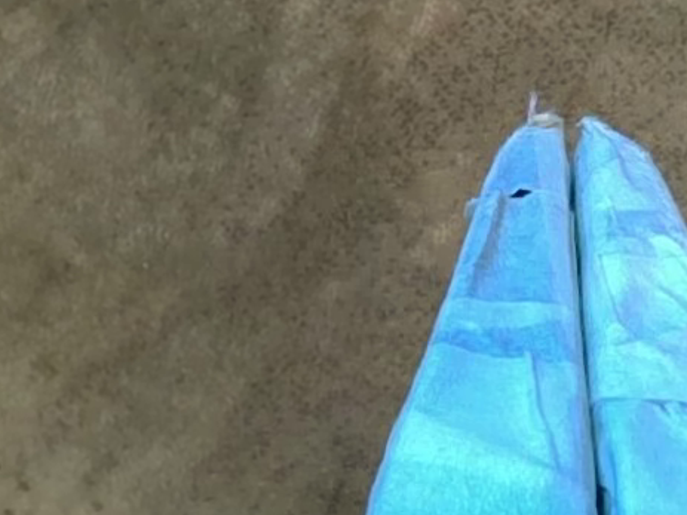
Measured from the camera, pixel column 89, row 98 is 54.6 cm away.
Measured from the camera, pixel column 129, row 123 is 54.6 cm away.
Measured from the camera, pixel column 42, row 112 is 55.2 cm away.
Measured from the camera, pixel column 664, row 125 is 50.5 cm away.
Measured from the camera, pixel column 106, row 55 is 54.1 cm away.
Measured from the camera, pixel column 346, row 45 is 52.1 cm away.
